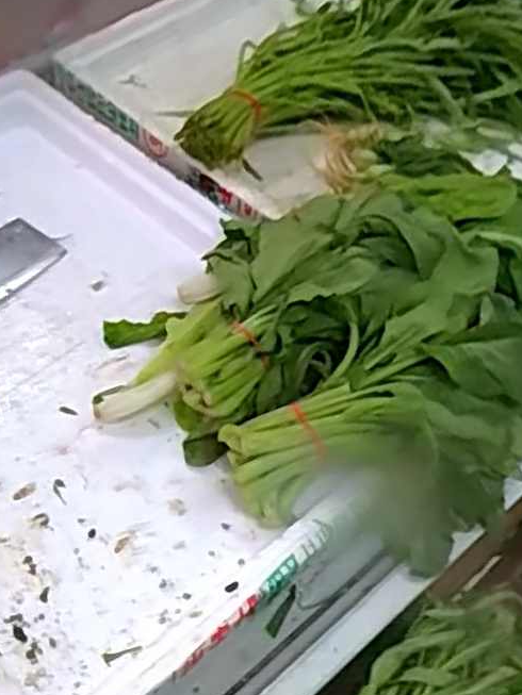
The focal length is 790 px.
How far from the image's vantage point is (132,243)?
779 millimetres

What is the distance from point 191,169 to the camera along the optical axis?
0.827m

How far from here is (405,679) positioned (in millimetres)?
490

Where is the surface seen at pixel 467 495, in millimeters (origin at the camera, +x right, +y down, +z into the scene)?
(146, 111, 596)

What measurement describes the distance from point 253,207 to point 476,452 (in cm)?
33.1

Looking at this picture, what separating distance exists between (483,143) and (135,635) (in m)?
0.662

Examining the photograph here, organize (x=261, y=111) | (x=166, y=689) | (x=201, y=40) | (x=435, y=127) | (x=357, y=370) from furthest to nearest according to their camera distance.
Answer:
1. (x=201, y=40)
2. (x=435, y=127)
3. (x=261, y=111)
4. (x=357, y=370)
5. (x=166, y=689)

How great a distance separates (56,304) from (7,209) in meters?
0.133

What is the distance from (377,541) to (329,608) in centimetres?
6.1

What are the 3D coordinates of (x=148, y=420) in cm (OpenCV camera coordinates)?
(-9.2, 6.1, 64.1)

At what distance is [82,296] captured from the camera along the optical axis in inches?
28.56

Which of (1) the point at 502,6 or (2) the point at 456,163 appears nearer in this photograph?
(2) the point at 456,163

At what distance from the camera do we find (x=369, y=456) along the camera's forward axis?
58.8cm

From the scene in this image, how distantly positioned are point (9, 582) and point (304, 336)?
284mm

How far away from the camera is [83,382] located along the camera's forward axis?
2.156ft

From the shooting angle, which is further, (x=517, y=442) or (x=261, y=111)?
(x=261, y=111)

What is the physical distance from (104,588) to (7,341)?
25.5cm

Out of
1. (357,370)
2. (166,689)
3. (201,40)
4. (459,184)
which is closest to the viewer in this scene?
(166,689)

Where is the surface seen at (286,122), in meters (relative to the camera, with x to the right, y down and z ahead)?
(0.018, -0.223, 0.911)

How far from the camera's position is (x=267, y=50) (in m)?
0.920

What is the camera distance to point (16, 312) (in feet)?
2.299

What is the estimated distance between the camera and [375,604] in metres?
0.553

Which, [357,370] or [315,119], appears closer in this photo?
[357,370]
